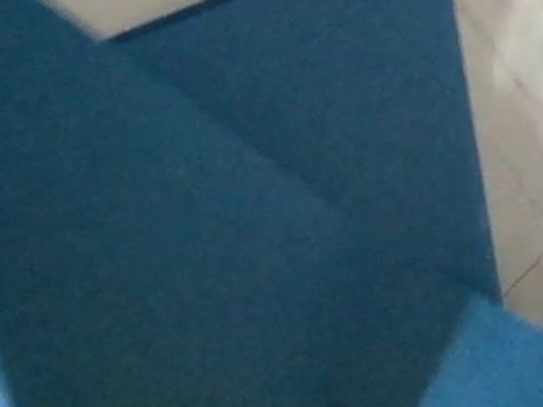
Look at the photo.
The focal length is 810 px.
Operator: How much farther off is the surface at [422, 393] than the surface at [170, 158]?
A. 8.8 centimetres
B. 1.2 centimetres
C. 2.4 centimetres
D. 4.6 centimetres
Robot: C.
Operator: Find the distance between the surface at [380, 129] and the camera.
A. 8.5 centimetres
B. 5.8 centimetres
Robot: A.
Operator: How far is the surface at [382, 215] from me, looking through this camera?
A. 18.3 centimetres
B. 4.2 centimetres
C. 8.7 centimetres
Robot: C.
Operator: What is the depth value of the surface at [234, 370]?
A. 4.9 centimetres
B. 1.9 centimetres
C. 7.9 centimetres
D. 3.0 centimetres
Robot: C.
Operator: what is distance of the surface at [240, 383] to the camera
A. 4.5 centimetres
B. 14.2 centimetres
C. 7.9 centimetres
Robot: C.
Operator: How far does the camera sit from the surface at [496, 100]?
A. 3.1 centimetres
B. 1.7 centimetres
C. 5.5 centimetres
D. 9.8 centimetres
Robot: D.
